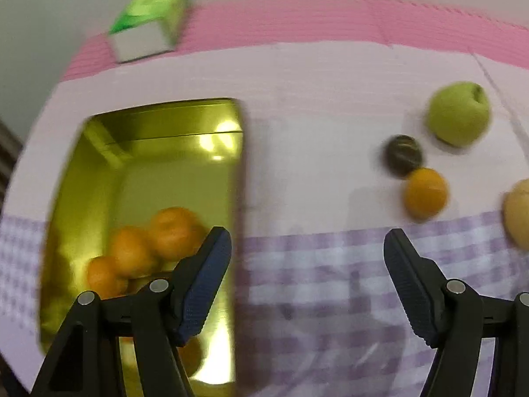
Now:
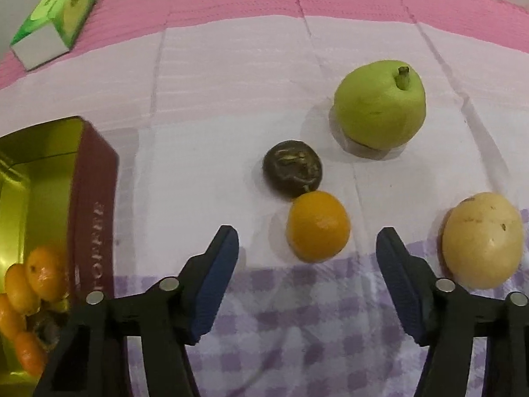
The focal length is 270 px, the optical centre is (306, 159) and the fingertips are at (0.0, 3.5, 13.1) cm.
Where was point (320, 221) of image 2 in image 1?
[432, 187]
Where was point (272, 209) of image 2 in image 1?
[387, 184]
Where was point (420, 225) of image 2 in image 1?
[488, 201]
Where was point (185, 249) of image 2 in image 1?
[321, 213]
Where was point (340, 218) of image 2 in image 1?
[442, 185]
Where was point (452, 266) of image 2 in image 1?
[512, 230]
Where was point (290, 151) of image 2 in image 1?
[403, 140]
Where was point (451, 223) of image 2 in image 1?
[509, 200]
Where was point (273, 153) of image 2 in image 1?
[391, 141]
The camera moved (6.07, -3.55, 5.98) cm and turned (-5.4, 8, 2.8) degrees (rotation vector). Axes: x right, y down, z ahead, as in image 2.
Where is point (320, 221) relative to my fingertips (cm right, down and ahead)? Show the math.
Match in image 1: (432, 187)
Lens distortion: too large to triangulate
Depth by eye: about 14.1 cm
Right of the camera = (x - centre x) * depth / focal length = (320 - 306) * 14.1 / 270 = 0.7 cm
Down from the camera = (y - centre y) * depth / focal length = (221 - 159) * 14.1 / 270 = 3.2 cm
From the fingertips = (right, down, depth) - fingertips = (0.7, 3.2, 14.1) - (0.0, 3.5, 13.1) = (0.7, -0.3, 1.0) cm
Is that point where the fingertips would close? maybe
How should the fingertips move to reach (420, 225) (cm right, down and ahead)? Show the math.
Match in image 1: (488, 201)
Lens distortion: large, but it has little effect on this depth
With the camera's turn undone = (488, 201) rotated by (5.4, -8, -2.8) degrees = (437, 166)
Disparity in y = 166 - 225 = -59 px
Pixels from centre = 166 - 159 = 7 px
Depth = (focal length * move down - pixels from centre * move ahead) / disparity = (270 * (-3.55) - 7 * 5.98) / (-59) = (-958.5 - 41.86) / (-59) = -1000.36 / (-59) = 17.0 cm
Right of the camera: about 7.8 cm
Down from the camera: about 4.5 cm
From the fingertips = (right, down, depth) - fingertips = (7.8, 4.5, 17.0) - (0.0, 3.5, 13.1) = (7.8, 1.0, 3.9) cm
Is that point where the fingertips would close? no
